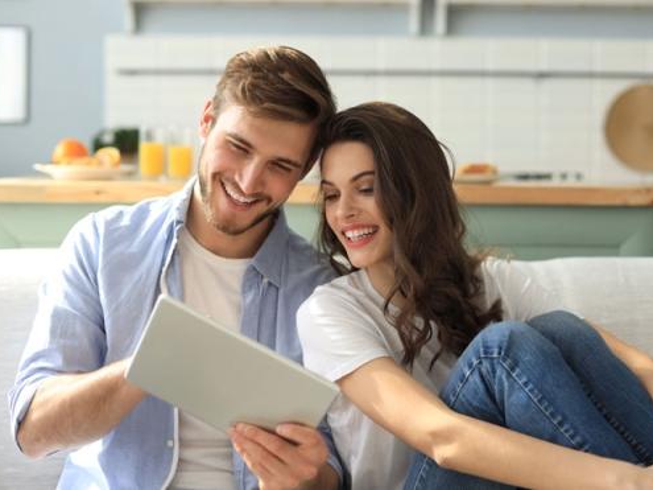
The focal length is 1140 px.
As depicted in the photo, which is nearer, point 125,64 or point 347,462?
point 347,462

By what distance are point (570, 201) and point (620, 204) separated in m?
0.15

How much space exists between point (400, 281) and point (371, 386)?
0.25 meters

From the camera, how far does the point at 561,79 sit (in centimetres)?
558

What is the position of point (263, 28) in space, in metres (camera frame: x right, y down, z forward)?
(-0.31, -1.07, 5.63)

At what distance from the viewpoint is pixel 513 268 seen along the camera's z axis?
6.82 ft

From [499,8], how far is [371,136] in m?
3.95

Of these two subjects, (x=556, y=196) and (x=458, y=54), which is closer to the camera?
(x=556, y=196)

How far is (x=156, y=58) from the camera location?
559cm

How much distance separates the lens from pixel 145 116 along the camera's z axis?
5615 millimetres

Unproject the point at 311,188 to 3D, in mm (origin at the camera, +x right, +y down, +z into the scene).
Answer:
(-41, -162, 3250)

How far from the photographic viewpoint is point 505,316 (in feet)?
6.63

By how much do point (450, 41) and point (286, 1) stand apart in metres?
0.82

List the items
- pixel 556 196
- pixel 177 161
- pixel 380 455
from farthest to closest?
pixel 177 161 → pixel 556 196 → pixel 380 455

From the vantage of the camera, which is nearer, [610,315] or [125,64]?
[610,315]

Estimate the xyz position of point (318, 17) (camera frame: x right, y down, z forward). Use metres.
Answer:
(-0.04, -1.12, 5.62)

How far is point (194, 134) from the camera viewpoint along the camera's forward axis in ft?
15.3

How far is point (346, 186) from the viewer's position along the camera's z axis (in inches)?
74.5

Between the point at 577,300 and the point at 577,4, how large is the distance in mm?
3686

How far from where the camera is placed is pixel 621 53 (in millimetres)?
5590

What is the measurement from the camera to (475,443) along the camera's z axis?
1638 mm

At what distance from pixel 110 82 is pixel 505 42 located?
1954mm

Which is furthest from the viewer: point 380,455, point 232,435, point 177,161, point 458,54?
point 458,54
